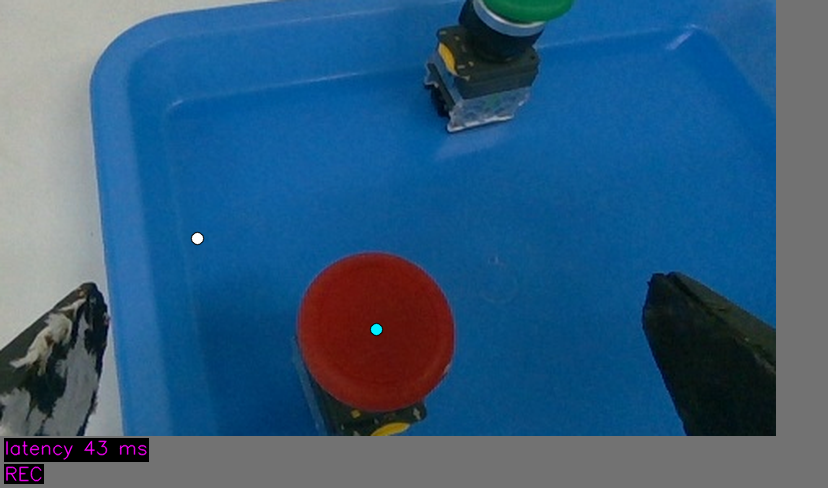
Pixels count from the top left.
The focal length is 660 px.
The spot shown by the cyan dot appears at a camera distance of 156 millimetres.
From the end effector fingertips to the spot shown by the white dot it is 158 millimetres.
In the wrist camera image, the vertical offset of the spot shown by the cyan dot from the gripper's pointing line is 45 millimetres down.
